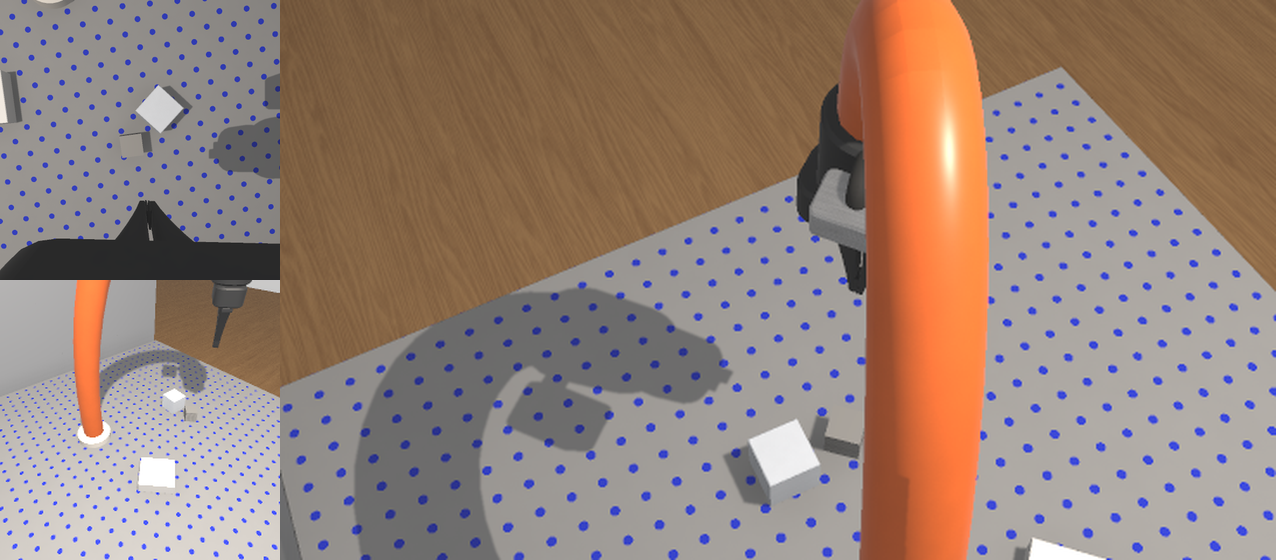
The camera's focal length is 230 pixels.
camera to the cube at (x=131, y=145) distance pls
No need to be exact. -> 0.35 metres
Roughly how far is the spot at (x=220, y=144) from the cube at (x=131, y=145) in the actual scene? No need to be exact. -> 0.15 metres
Is the spot at (x=125, y=80) in excess of 0.8 metres from the lens? -> No
How far is the spot at (x=65, y=224) to the spot at (x=25, y=104)? No need to be exact. -> 0.21 metres
Quick check: how far is the spot at (x=22, y=143) from the spot at (x=125, y=80)? No need to be exact. -> 0.20 metres
